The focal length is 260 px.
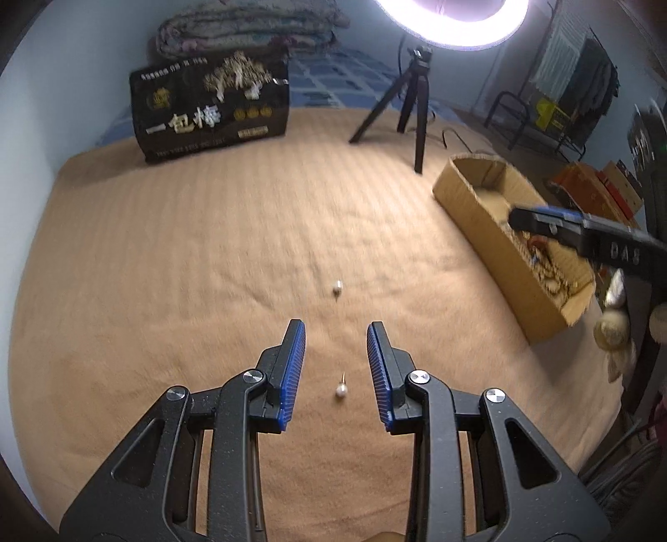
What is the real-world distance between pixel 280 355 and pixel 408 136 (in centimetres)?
47.7

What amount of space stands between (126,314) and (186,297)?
6.9 centimetres

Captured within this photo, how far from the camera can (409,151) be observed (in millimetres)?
407

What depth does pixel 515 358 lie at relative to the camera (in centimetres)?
21.7

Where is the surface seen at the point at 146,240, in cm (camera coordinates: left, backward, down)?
(20.8, -22.7, -2.5)

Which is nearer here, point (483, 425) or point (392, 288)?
point (483, 425)

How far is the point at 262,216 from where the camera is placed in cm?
27.0

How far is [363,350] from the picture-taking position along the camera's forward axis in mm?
206

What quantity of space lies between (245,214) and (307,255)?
88mm

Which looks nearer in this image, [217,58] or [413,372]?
[413,372]

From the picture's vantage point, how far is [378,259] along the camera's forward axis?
261mm

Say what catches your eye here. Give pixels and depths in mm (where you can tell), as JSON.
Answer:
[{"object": "black printed bag", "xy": [209, 113], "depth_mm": 284}, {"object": "black tripod", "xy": [413, 96]}, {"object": "box", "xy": [471, 200], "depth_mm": 263}, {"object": "tan blanket-covered bed", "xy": [209, 259], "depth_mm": 230}]

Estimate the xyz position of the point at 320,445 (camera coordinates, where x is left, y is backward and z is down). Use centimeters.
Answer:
(1.1, -15.8, 13.7)

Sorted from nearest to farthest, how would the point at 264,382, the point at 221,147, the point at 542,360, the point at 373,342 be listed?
the point at 264,382
the point at 373,342
the point at 542,360
the point at 221,147

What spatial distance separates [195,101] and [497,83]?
2296mm

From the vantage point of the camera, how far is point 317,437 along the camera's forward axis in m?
0.161

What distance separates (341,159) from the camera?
0.354m

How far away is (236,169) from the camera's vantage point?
309 mm
